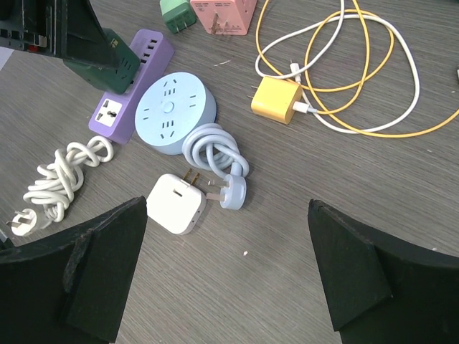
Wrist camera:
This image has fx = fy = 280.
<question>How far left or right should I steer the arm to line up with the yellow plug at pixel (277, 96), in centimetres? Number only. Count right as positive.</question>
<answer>+5.2</answer>
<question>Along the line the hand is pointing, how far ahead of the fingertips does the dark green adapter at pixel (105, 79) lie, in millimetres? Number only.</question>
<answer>210</answer>
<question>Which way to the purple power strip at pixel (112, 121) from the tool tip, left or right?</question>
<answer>left</answer>
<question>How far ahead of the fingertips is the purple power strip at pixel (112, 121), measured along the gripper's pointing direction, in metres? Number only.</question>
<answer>0.199</answer>
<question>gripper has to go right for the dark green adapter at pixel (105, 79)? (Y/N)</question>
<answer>N.</answer>
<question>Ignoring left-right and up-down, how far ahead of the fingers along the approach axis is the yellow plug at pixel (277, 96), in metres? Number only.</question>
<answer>0.171</answer>
